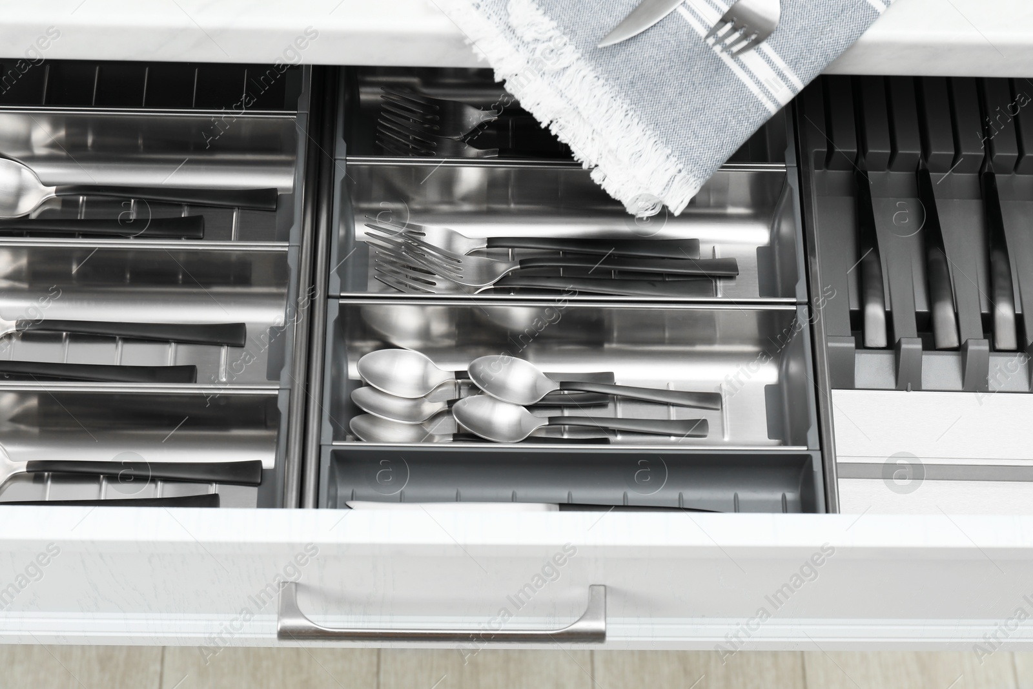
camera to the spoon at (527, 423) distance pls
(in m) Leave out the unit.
0.657

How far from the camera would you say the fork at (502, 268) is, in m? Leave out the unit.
0.690

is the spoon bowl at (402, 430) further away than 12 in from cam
yes

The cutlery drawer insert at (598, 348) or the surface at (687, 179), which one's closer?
surface at (687, 179)

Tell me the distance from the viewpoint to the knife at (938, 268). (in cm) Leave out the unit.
65.7

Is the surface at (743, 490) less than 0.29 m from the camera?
no

